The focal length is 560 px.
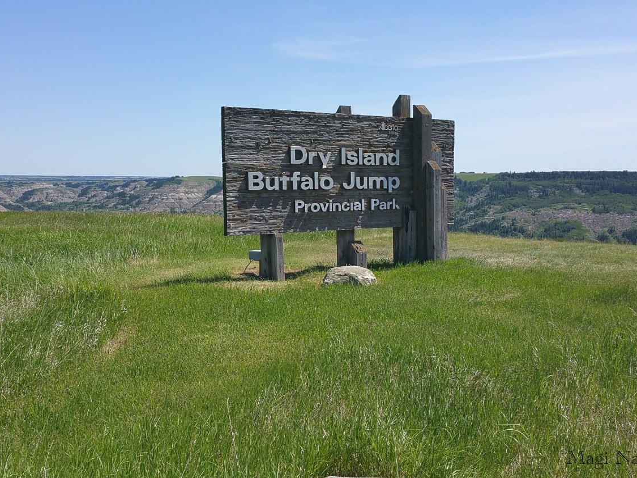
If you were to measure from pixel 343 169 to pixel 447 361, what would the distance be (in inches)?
289

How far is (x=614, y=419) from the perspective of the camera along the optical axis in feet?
14.3

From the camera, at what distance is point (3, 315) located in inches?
274

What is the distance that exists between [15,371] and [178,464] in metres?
2.72

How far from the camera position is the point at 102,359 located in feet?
19.7

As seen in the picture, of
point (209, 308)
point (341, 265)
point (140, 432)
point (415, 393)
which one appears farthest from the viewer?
point (341, 265)

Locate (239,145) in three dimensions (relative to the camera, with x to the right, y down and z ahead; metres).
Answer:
(-1.54, -1.82, 10.79)

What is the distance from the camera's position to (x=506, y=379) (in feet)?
16.6

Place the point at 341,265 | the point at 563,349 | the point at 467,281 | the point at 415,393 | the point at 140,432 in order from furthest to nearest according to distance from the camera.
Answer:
the point at 341,265 > the point at 467,281 > the point at 563,349 > the point at 415,393 > the point at 140,432

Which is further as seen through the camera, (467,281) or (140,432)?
(467,281)

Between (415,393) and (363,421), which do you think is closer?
(363,421)

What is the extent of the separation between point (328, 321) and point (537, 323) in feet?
8.89

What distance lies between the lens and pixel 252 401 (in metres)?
4.65

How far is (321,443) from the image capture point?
3759mm

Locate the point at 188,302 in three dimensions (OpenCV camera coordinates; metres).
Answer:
(-2.06, 1.00, 8.70)

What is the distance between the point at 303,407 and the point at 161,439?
119 cm

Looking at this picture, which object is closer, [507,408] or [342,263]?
[507,408]

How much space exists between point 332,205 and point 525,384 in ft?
24.8

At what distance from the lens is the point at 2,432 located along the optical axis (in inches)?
161

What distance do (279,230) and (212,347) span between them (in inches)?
206

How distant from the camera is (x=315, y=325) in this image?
24.0 ft

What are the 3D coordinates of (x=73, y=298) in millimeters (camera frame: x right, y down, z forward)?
(-3530, 853, 7885)

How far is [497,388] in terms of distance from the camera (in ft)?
15.9
